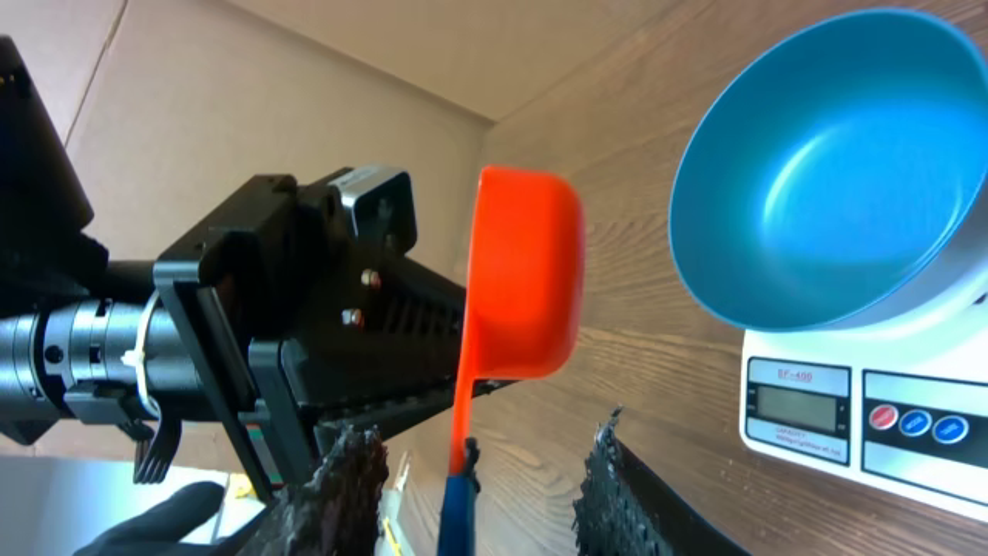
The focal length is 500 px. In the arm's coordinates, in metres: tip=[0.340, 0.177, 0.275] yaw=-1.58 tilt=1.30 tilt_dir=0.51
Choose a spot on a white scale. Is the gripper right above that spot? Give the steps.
White scale: pixel (866, 396)
Going straight down, the gripper lands at: (489, 459)
Gap right in the picture ≈ -0.046 m, after correcting for the viewing angle (in raw pixels, the point is right of the landing spot)
Gap up in the picture ≈ 0.071 m
Picture right, in the arm's axes = (cos(yaw), sin(yaw)) = (cos(-1.58), sin(-1.58)) = (-0.009, -1.000)
Picture up, in the arm's axes = (-sin(yaw), cos(yaw)) = (1.000, -0.009)
Move = gap right × picture right + gap up × picture up = -0.046 × (-0.009, -1.000) + 0.071 × (1.000, -0.009) = (0.071, 0.045) m
Target = tip + move = (0.340, 0.177) + (0.071, 0.045) = (0.411, 0.222) m
Length of the move = √(0.071² + 0.045²) = 0.084 m
Lined up (within 0.02 m)? 0.084 ≥ 0.02, so no
